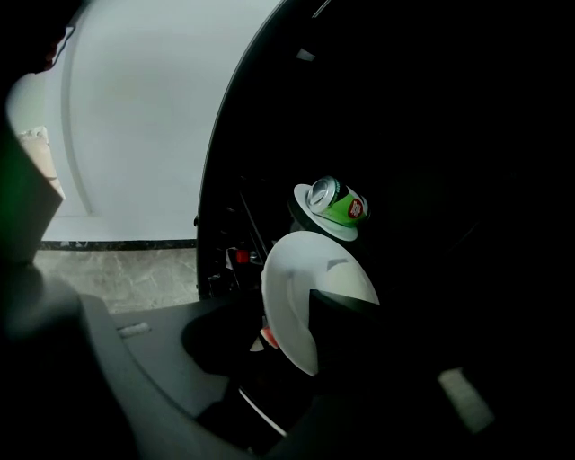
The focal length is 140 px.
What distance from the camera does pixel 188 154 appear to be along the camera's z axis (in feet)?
1.204

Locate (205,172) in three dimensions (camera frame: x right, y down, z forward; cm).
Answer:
(-12.7, -8.3, 18.0)

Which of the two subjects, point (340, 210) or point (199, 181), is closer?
point (340, 210)

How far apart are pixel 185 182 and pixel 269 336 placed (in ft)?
1.862

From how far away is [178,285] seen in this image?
0.553 metres

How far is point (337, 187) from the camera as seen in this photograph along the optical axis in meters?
0.193

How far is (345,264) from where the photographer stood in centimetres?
15.2

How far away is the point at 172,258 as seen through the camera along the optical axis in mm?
616

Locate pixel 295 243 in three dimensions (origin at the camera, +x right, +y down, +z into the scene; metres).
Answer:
(0.006, 0.016, 0.134)

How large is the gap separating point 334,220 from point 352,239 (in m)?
0.049

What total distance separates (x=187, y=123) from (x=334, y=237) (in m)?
0.513

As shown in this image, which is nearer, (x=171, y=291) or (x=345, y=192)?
(x=345, y=192)

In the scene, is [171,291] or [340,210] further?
[171,291]

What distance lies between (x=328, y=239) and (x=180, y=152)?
1.724 feet

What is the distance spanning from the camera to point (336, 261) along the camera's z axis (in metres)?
0.151

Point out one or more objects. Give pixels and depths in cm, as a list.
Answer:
- green can (341, 206): 20.2 cm

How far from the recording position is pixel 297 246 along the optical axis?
0.135 metres

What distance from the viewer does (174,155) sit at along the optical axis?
1.144 ft
